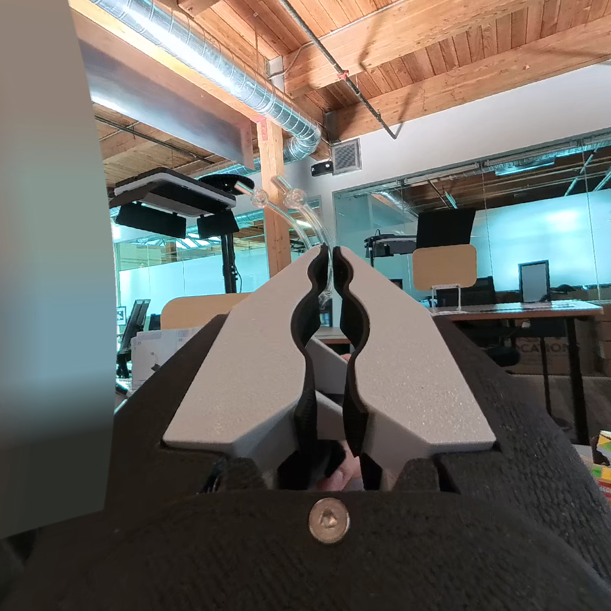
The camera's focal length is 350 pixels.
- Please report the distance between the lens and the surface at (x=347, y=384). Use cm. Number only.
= 7.8
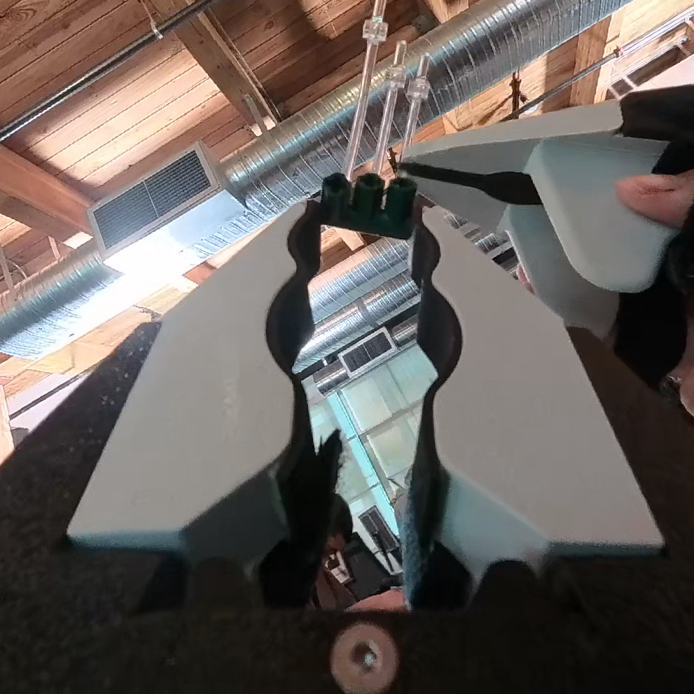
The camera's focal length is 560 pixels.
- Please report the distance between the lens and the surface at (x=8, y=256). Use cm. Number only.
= 365.6
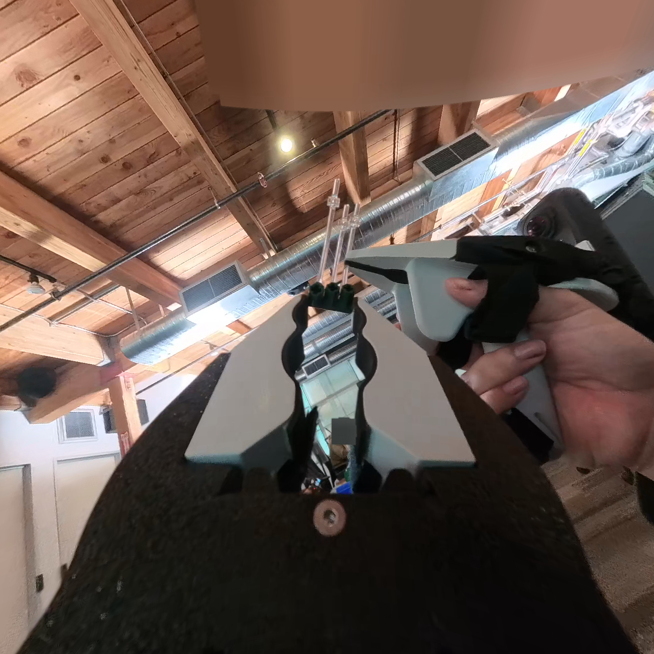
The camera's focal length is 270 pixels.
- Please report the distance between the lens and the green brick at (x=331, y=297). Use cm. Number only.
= 13.9
